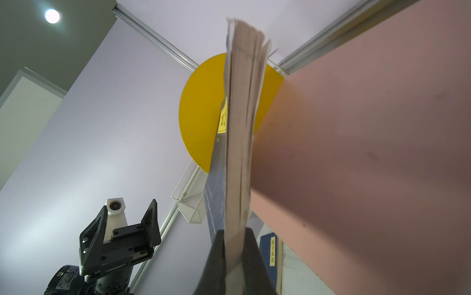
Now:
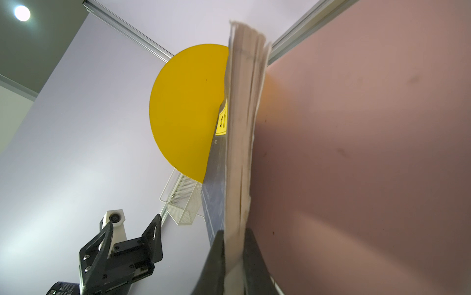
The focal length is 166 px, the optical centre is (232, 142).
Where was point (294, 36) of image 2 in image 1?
[314, 47]
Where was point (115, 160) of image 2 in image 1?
[133, 157]
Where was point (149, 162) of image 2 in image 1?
[164, 160]
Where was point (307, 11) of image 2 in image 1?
[328, 24]
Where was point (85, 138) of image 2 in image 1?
[108, 134]
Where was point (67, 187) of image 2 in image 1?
[88, 179]
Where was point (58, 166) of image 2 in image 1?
[82, 159]
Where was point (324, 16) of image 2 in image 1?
[346, 29]
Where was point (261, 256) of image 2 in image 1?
on the gripper
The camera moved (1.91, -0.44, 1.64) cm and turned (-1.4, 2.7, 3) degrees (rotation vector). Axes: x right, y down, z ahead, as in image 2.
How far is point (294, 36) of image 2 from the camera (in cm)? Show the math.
Same point in image 1: (314, 47)
Lens distortion: small, but non-square pixels can throw off triangulation
Depth ≈ 28.3 cm
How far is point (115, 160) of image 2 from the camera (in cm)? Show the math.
Same point in image 1: (133, 157)
Lens distortion: small
Without the rotation = (133, 157) rotated by (1.4, -2.7, -3) degrees = (123, 159)
Parallax in x = 123 − 115 = 8 px, too small to triangulate
Depth ≈ 61.9 cm
